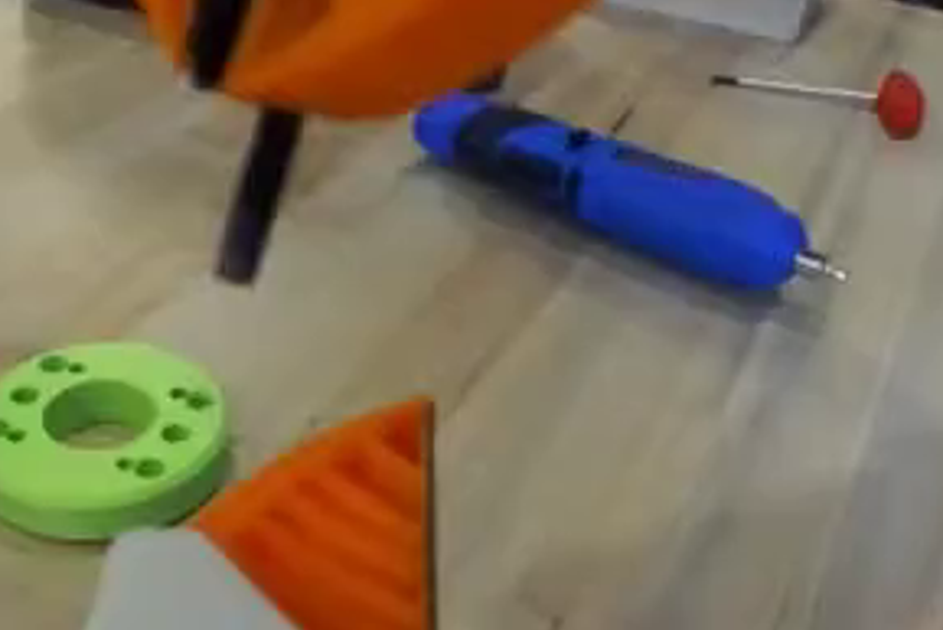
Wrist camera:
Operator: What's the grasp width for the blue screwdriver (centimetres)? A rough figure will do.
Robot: 4
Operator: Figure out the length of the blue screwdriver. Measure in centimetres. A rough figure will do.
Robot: 22
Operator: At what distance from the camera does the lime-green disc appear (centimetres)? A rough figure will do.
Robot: 43
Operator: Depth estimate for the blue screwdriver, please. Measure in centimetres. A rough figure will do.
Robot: 54
